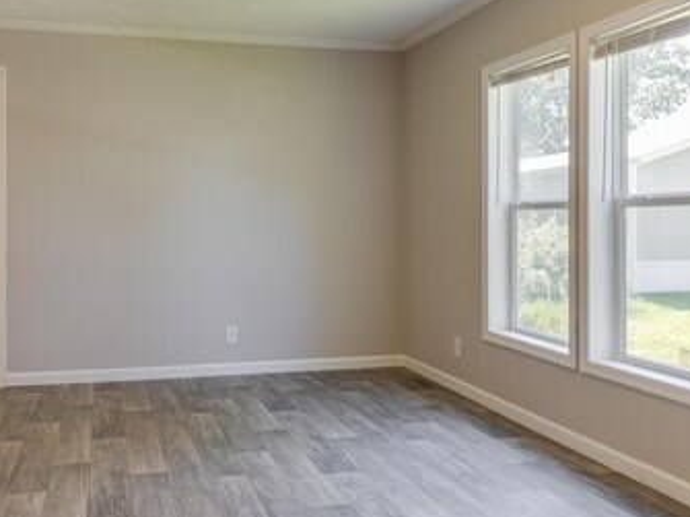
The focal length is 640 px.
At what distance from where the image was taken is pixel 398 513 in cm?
266

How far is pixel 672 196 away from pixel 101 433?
2983 millimetres

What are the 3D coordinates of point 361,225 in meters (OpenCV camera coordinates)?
(0.10, -0.26, 5.06)

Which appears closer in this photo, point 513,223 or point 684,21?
point 684,21

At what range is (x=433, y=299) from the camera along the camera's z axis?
4.79m

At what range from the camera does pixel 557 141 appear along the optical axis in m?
3.63

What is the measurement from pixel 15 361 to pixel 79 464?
63.7 inches

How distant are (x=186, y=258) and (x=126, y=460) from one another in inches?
71.6

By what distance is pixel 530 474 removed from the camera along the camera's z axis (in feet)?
10.2

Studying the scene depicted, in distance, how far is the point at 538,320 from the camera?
3881 millimetres

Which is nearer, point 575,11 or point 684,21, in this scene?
point 684,21

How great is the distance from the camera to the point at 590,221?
3.28m

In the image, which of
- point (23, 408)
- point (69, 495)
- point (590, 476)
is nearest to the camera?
point (69, 495)

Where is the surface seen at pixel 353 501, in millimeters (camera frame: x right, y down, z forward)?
(16, 988, 2743)

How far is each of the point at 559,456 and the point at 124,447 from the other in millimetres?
2132

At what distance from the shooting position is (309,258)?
4926 millimetres

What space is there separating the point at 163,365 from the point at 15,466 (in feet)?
5.55

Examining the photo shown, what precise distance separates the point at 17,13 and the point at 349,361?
343 centimetres

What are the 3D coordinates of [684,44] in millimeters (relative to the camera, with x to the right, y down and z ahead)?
(1379, -892, 2817)

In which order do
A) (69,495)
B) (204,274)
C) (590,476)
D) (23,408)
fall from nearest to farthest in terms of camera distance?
(69,495) → (590,476) → (23,408) → (204,274)

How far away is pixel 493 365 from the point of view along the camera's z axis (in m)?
4.09

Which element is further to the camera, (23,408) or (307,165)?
(307,165)

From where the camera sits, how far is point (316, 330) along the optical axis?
196 inches
